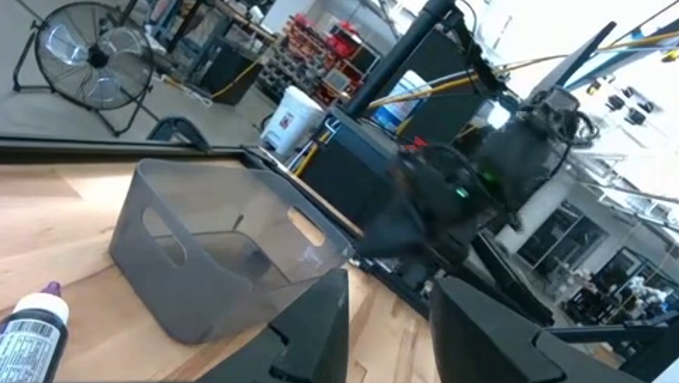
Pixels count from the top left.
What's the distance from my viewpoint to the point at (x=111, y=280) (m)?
0.357 m from the camera.
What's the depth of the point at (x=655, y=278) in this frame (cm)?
Roughly 347.3 cm.
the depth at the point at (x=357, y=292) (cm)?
About 63.4 cm from the camera.
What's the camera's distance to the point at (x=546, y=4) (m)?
I'd estimate 3.590 m.
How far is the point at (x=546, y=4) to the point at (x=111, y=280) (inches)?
roughly 157.9 in
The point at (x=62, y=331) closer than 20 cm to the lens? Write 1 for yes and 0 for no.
0
